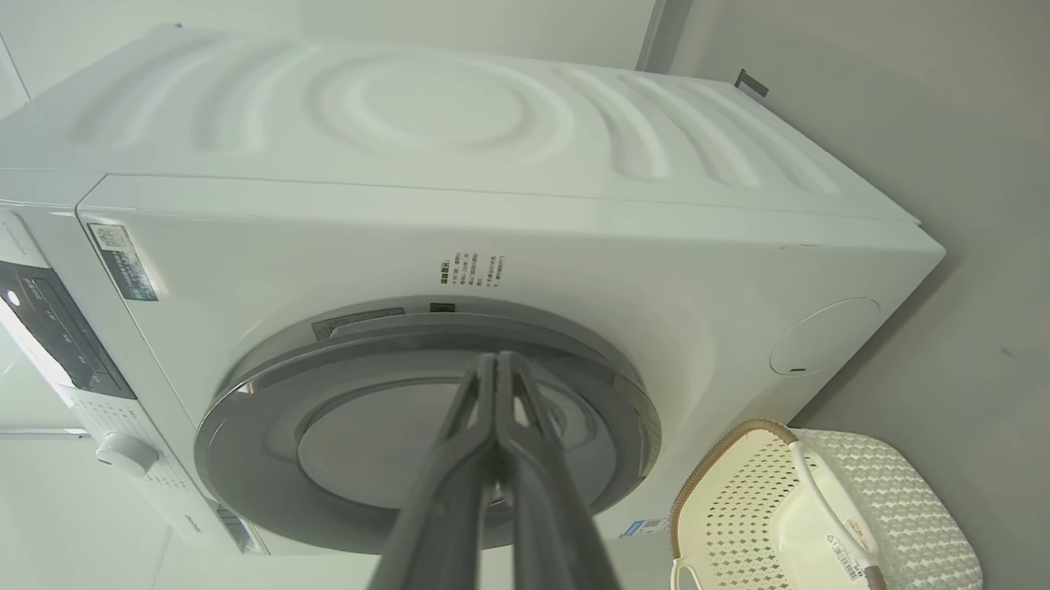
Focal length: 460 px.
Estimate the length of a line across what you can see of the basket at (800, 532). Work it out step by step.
Real span: about 30.5 cm
Edges: (670, 532), (962, 532)
Span in the image = 962 - 670 = 292 px
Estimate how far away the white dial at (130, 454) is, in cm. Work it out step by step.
Real span: about 5.2 cm
Edges: (101, 441), (152, 465)
Span in the image = sqrt((152 - 101)^2 + (465 - 441)^2) = 56 px
Distance = focal length * real span / span in the image = 460 * 5.2 / 56 = 42.7 cm
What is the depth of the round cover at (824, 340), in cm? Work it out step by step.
Real span: about 11.0 cm
Edges: (785, 375), (871, 300)
Span in the image = sqrt((871 - 785)^2 + (375 - 300)^2) = 114 px
Distance = focal length * real span / span in the image = 460 * 11.0 / 114 = 44.4 cm
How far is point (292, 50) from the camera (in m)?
0.514
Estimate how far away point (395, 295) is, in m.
0.352
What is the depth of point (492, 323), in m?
0.343
